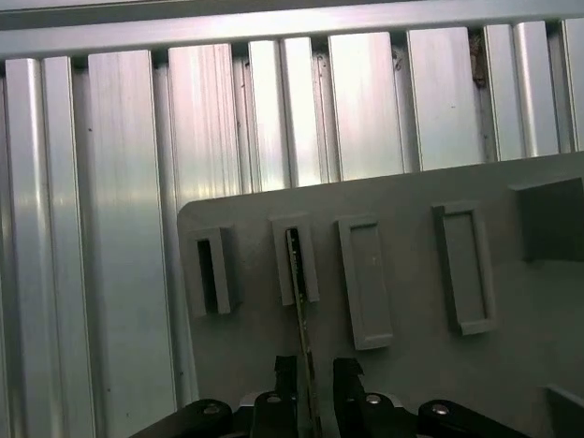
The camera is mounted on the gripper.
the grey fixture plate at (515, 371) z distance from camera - 171 millimeters
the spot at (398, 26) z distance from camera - 187 millimeters
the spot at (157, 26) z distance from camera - 184 millimeters
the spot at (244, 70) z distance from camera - 187 millimeters
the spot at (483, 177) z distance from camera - 176 millimeters
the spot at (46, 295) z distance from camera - 176 millimeters
